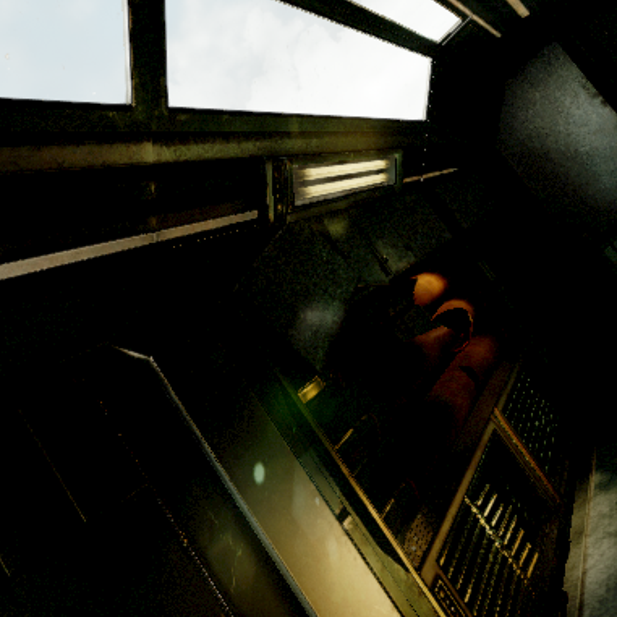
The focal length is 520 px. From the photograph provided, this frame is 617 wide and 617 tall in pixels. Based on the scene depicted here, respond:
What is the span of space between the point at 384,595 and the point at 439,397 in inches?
61.9

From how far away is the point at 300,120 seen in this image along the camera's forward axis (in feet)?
10.1

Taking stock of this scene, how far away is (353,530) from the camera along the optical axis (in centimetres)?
213

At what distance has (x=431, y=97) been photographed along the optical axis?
494cm

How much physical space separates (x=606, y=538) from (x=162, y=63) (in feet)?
11.8

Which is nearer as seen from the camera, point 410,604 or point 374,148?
point 410,604

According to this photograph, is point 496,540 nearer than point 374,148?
Yes

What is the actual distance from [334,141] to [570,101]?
5584mm

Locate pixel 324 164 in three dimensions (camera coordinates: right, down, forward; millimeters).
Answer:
(115, -988, 3443)

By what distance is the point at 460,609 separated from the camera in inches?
96.7

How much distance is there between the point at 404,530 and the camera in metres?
2.80

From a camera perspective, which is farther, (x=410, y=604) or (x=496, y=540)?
(x=496, y=540)

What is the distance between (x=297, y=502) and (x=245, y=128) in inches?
71.1

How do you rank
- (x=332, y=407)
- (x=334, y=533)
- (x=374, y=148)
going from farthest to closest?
(x=374, y=148) → (x=332, y=407) → (x=334, y=533)

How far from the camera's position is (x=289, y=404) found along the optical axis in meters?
2.40

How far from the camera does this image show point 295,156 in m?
3.12

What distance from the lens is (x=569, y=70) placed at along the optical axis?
23.4 feet

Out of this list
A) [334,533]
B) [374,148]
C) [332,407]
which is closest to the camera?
[334,533]

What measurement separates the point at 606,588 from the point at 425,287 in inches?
82.9

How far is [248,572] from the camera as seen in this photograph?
183 centimetres

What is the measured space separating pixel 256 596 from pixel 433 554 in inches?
41.7

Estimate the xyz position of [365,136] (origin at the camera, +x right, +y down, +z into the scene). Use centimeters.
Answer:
(44, -133, 388)

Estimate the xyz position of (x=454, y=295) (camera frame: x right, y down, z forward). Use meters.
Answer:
(1.28, -0.13, 4.49)
